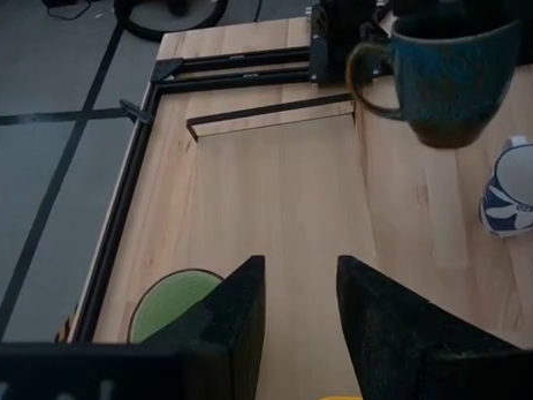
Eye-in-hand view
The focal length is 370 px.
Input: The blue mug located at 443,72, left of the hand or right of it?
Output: right
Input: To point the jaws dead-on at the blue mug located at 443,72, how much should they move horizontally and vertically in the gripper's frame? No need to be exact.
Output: 0.12 metres to the right; 0.06 metres up
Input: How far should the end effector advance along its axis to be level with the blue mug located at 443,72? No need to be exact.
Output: 0.21 metres
